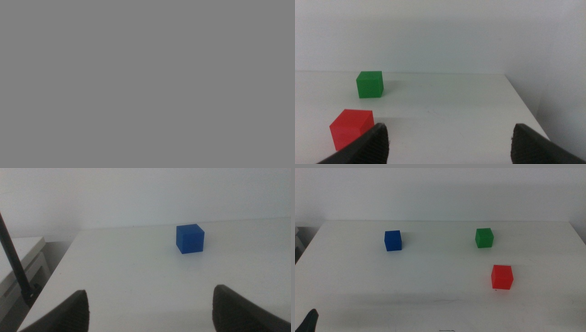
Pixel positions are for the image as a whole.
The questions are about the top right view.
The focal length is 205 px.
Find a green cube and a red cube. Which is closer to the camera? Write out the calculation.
Green cube: pixel (370, 84), depth ≈ 49.5 cm
Red cube: pixel (351, 129), depth ≈ 33.1 cm
Depths: 33.1 < 49.5
Answer: red cube
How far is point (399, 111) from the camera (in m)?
0.458
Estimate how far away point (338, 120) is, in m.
0.345
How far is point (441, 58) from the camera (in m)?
0.634
